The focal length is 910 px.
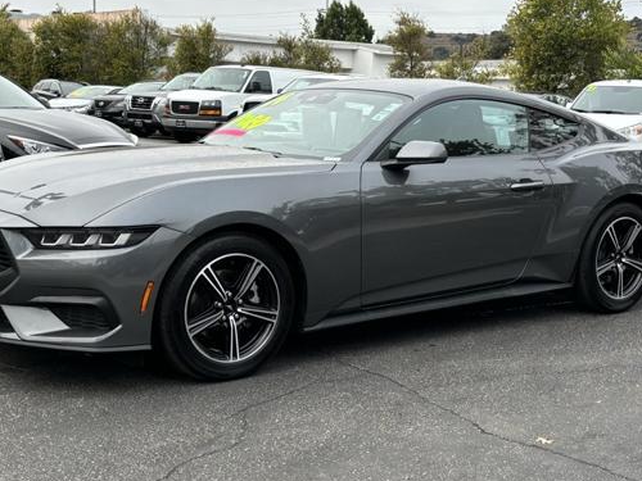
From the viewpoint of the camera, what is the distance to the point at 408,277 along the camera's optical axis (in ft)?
16.4

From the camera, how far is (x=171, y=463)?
3500 mm

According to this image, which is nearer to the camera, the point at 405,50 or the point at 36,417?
the point at 36,417

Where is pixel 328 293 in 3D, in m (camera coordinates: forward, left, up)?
(4.70, -0.04, -0.27)

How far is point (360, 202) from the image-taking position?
475 centimetres

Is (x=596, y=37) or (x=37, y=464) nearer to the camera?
(x=37, y=464)

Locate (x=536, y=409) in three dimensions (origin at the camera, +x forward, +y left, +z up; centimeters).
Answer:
(426, -101, -79)

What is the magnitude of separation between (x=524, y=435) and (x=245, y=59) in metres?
36.2

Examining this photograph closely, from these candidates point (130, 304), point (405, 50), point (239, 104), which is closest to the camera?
point (130, 304)

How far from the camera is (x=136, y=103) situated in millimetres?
23895

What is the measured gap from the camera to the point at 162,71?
40.6m

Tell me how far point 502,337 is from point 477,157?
3.59 feet

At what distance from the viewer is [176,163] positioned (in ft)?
15.4

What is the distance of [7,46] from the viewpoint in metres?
45.2

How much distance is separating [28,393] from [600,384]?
282 centimetres

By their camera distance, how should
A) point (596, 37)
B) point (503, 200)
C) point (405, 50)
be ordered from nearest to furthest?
point (503, 200)
point (596, 37)
point (405, 50)

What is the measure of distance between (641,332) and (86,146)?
5.07 meters

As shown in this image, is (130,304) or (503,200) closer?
(130,304)

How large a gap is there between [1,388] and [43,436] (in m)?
0.63

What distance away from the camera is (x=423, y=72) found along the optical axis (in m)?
33.8

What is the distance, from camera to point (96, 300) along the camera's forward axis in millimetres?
4014

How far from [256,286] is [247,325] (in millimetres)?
196

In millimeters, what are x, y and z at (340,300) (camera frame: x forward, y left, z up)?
(4767, -104, -316)
